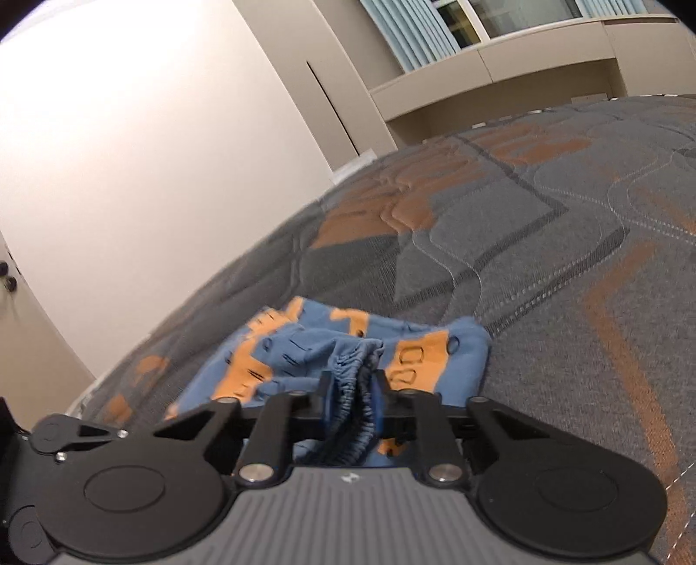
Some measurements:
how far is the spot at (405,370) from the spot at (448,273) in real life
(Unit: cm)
Approximately 13.4 cm.
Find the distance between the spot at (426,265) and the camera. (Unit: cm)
32.5 cm or so.
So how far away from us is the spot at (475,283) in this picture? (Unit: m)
The spot at (475,283) sits about 0.260 m away.
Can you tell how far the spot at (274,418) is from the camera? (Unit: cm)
Roughly 7.9 cm from the viewpoint.
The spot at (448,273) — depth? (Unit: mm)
294 mm from the camera.
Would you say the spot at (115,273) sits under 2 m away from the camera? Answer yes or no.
yes
